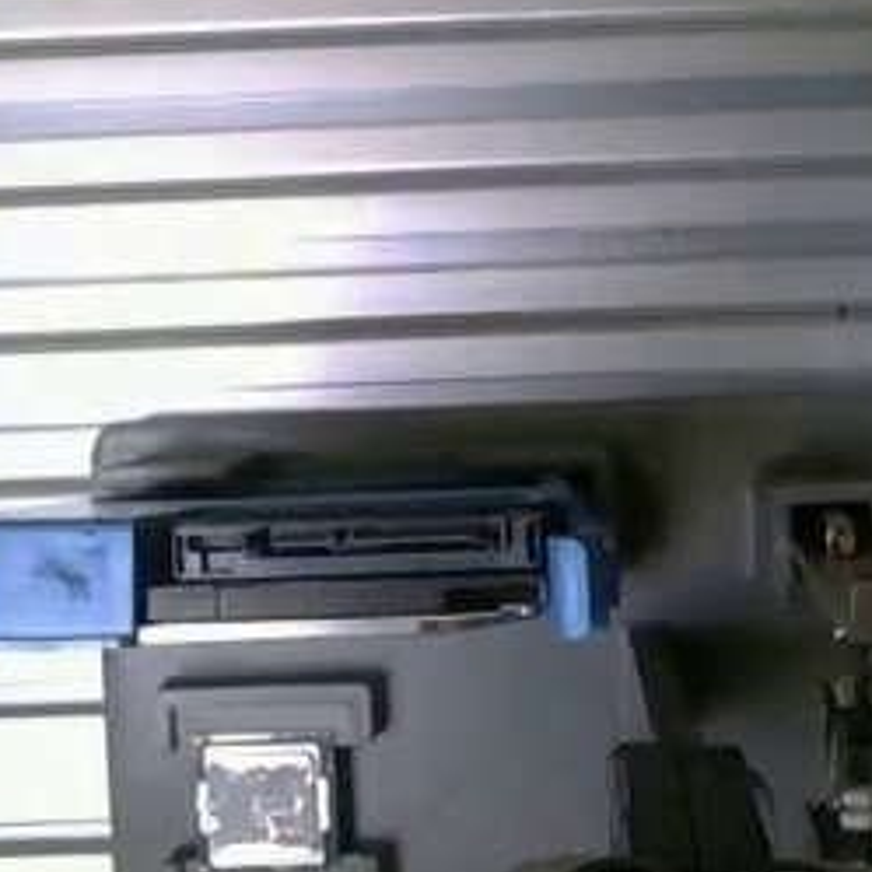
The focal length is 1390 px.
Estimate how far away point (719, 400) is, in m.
0.376
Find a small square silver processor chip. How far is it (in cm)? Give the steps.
Pixel: (264, 796)
Edge pixels: (197, 803), (330, 803)
Apparent span = 330 - 197 = 133 px
Actual span: about 3.5 cm
Distance from the camera = focal length * actual span / apparent span = 1390 * 3.5 / 133 = 36.6 cm
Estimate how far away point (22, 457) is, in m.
0.378
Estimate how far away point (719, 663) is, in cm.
37.5
